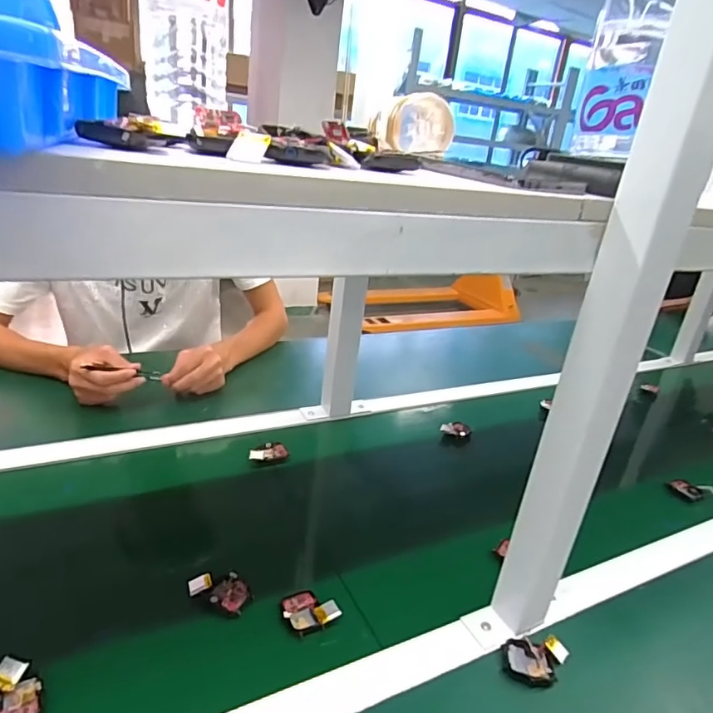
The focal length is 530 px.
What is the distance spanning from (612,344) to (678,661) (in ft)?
1.10

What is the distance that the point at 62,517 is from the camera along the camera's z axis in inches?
22.25

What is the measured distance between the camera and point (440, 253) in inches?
13.40

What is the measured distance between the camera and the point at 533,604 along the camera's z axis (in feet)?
1.64

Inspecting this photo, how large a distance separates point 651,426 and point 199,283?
1.06 meters

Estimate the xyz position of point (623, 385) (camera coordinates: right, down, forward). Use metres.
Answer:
(0.214, 0.023, 0.421)

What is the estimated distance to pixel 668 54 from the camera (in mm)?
347

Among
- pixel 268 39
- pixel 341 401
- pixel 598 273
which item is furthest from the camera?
pixel 268 39

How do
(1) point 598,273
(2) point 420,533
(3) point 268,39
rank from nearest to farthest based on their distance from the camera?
(1) point 598,273
(2) point 420,533
(3) point 268,39

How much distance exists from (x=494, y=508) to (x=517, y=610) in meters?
0.18

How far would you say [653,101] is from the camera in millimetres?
358

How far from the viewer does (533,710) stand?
44.6 centimetres

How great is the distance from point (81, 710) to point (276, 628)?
0.16 metres

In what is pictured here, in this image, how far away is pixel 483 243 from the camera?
1.149ft

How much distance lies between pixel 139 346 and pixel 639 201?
0.92m

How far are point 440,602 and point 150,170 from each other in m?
0.64

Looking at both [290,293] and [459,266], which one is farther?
[290,293]

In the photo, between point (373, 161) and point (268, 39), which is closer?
point (373, 161)

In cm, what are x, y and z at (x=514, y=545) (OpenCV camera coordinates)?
(15.1, 18.1, 50.3)

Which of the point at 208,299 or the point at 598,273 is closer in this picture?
the point at 598,273

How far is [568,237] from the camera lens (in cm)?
38.5

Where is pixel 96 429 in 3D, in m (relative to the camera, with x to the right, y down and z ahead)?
(-0.411, 0.115, 0.832)

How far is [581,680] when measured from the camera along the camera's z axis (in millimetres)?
473
